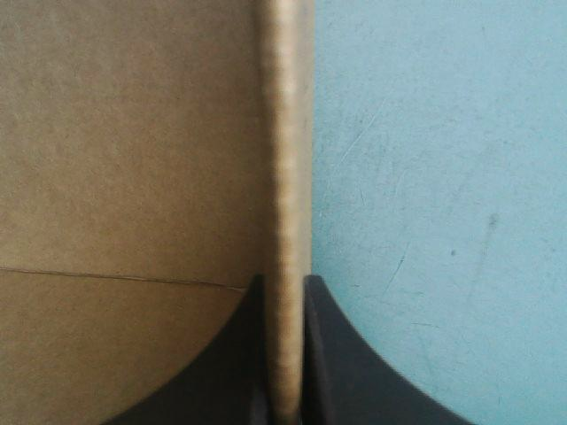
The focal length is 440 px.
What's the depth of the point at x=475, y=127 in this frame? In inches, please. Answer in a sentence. It's roughly 12.8 inches from the lens.
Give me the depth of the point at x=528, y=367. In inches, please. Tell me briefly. Approximately 12.0 inches.
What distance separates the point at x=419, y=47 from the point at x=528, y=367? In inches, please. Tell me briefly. Straight line: 9.5 inches.
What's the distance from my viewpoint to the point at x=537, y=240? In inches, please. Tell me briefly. 12.4 inches.
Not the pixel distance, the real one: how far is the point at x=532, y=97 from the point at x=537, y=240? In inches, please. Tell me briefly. Somewhere around 4.1 inches.
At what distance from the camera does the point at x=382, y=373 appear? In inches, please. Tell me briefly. Close to 3.0 inches.
